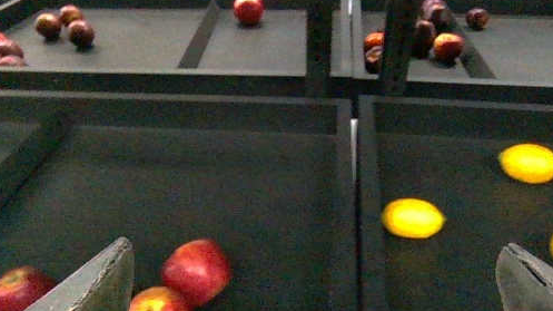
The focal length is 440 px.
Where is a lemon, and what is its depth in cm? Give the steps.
Pixel: (412, 217)
Endpoints: (413, 198), (413, 239)
Apparent span = 239 - 198 = 41 px
Real span ≈ 5.9 cm
Depth = focal length × real span / apparent span = 440 × 5.9 / 41 = 63.3 cm
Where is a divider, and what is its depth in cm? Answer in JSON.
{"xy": [355, 254], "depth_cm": 54.9}
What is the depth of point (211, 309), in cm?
55.0
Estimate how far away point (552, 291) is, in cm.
8.2
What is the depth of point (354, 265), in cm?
53.2
